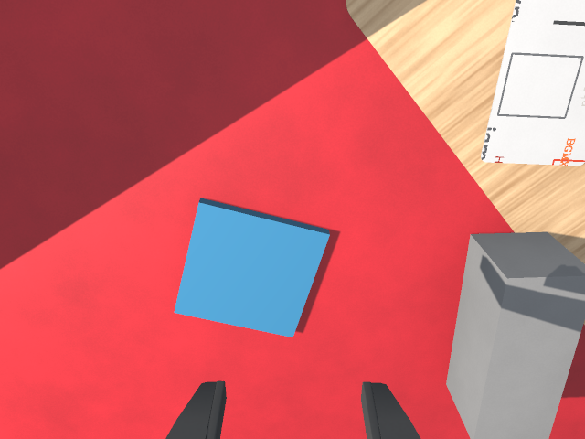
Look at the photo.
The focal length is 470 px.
the card seen at (540, 87) camera distance: 22.3 cm
pixel (194, 359) depth: 28.6 cm
d(the tile seen at (249, 268), the block seen at (515, 334)): 13.6 cm
more distant of pixel (448, 333) / the block seen at (515, 334): pixel (448, 333)
closest to lens, pixel (563, 21) or pixel (315, 342): pixel (563, 21)
the card seen at (540, 87) to pixel (315, 342) straight line: 18.1 cm
pixel (263, 29)/pixel (468, 174) farther from lens: pixel (468, 174)
d(pixel (563, 21), pixel (468, 174)): 7.8 cm
